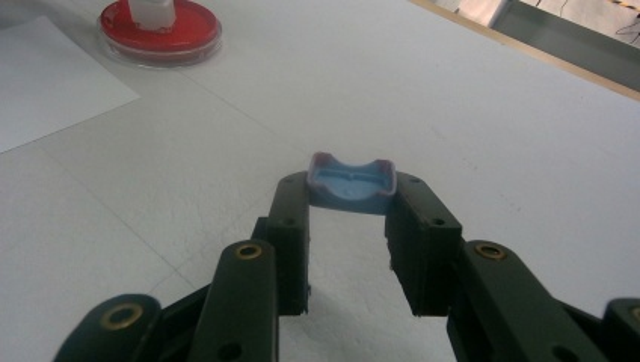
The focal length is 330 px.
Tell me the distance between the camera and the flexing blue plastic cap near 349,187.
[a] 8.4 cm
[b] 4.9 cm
[a]
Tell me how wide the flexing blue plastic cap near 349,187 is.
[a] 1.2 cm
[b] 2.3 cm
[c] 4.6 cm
[a]
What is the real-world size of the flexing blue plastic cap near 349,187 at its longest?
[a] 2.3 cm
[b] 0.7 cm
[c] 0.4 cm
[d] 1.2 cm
[a]
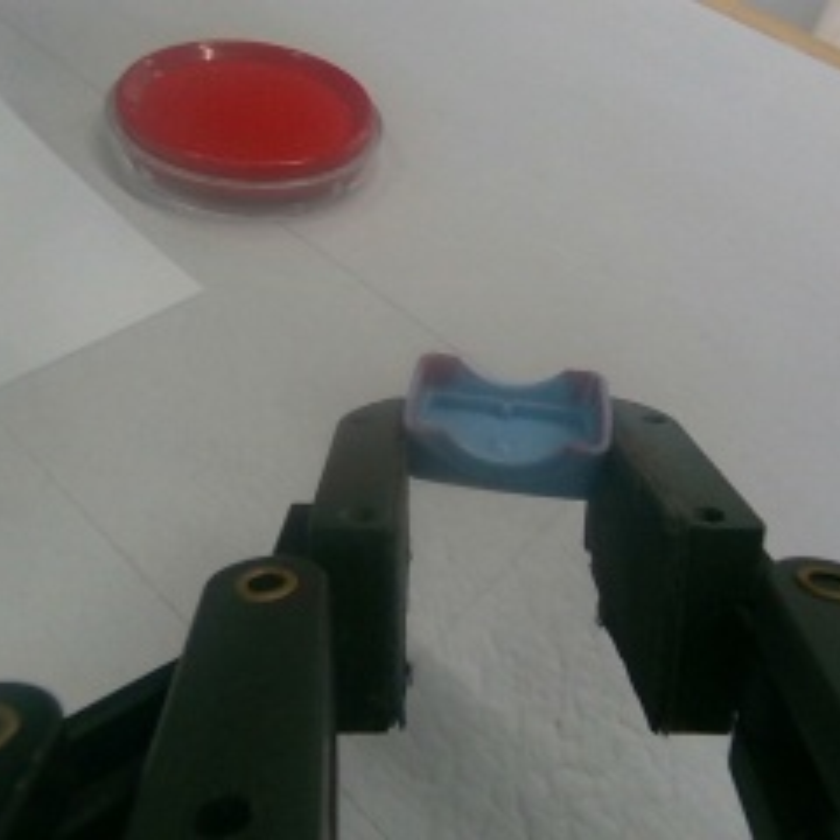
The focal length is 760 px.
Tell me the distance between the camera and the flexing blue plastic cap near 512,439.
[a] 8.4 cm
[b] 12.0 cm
[a]
